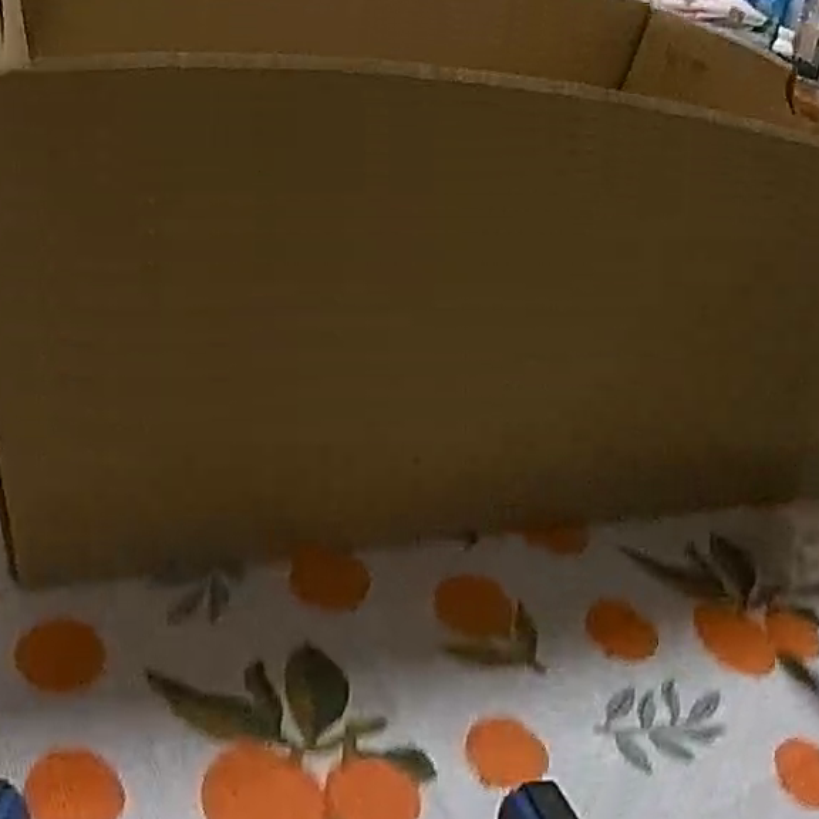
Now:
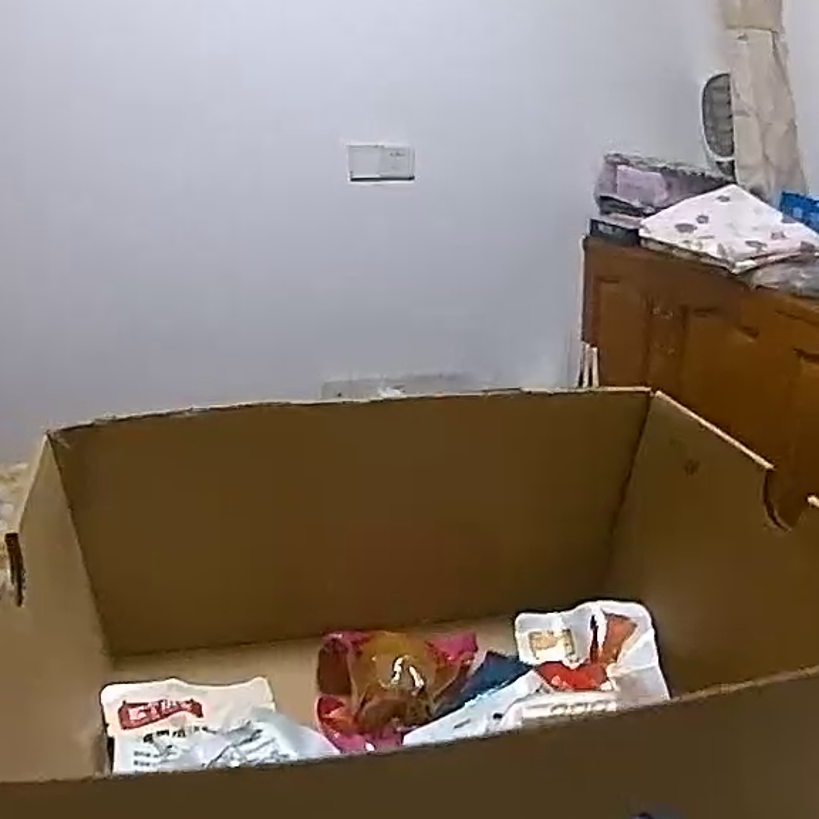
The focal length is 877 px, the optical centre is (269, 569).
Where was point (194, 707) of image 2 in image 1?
hidden
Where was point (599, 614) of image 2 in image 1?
hidden
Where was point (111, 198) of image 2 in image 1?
out of view
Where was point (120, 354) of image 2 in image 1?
hidden
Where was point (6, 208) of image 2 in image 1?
out of view
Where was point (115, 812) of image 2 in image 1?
[198, 121]
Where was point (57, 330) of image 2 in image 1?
out of view
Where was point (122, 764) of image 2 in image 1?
hidden
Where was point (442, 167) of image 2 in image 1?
out of view
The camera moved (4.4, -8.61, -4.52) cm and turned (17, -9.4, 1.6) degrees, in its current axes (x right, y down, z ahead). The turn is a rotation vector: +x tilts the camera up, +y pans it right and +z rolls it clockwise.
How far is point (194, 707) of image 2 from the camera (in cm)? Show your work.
Match in image 1: hidden, so can't triangulate
Depth: about 37.9 cm
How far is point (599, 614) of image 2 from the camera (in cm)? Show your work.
Match in image 1: hidden, so can't triangulate
Depth: about 40.1 cm
